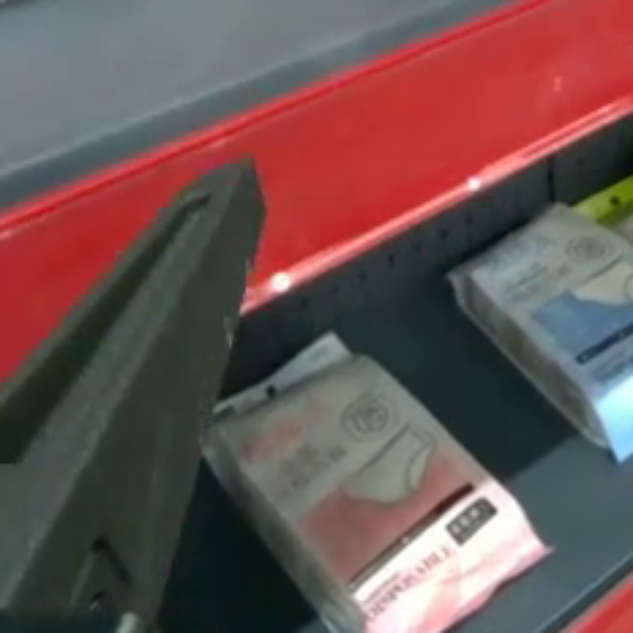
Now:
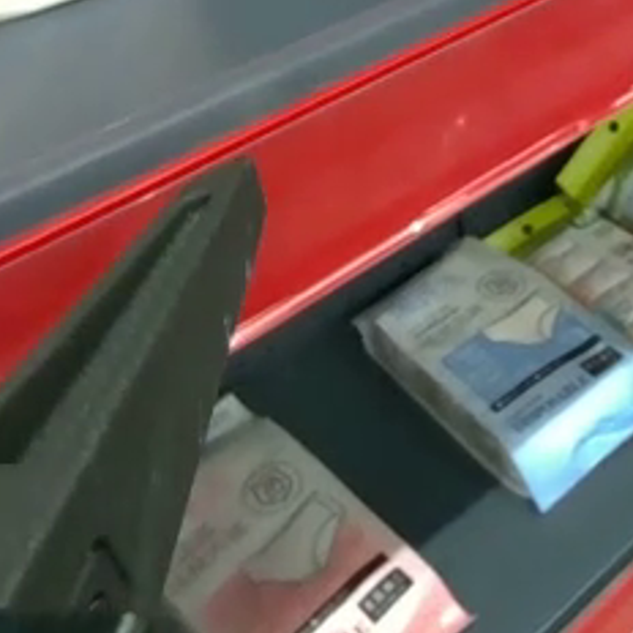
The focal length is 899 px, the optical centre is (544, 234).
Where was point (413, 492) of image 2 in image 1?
[499, 432]
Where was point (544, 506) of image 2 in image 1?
[621, 456]
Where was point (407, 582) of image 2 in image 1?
[492, 511]
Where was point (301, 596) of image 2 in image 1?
[394, 515]
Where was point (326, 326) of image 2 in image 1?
[421, 276]
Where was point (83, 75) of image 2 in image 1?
out of view
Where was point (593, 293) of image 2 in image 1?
out of view
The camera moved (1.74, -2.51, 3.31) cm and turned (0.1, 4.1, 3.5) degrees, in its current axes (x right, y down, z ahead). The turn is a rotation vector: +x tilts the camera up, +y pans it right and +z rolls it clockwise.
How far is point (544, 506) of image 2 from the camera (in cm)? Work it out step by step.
In image 1: (621, 456)
Lens distortion: small
Corrected for the turn = (621, 456) rotated by (-0.1, -4.1, -3.5) degrees = (570, 454)
Shift in y = 454 − 506 = -52 px
Pixels from centre = 454 − 234 = 220 px
Depth = (focal length × move down − pixels from centre × move ahead) ÷ shift = (899 × (-2.51) − 220 × 3.31) ÷ (-52) = (-2256.49 − 728.2) ÷ (-52) = -2984.69 ÷ (-52) = 57.4 cm
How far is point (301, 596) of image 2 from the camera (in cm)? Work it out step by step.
In image 1: (394, 515)
Lens distortion: small
Corrected for the turn = (394, 515) rotated by (-0.1, -4.1, -3.5) degrees = (345, 531)
Shift in y = 531 − 596 = -65 px
Pixels from centre = 531 − 234 = 297 px
Depth = (focal length × move down − pixels from centre × move ahead) ÷ shift = (899 × (-2.51) − 297 × 3.31) ÷ (-65) = (-2256.49 − 983.07) ÷ (-65) = -3239.56 ÷ (-65) = 49.8 cm
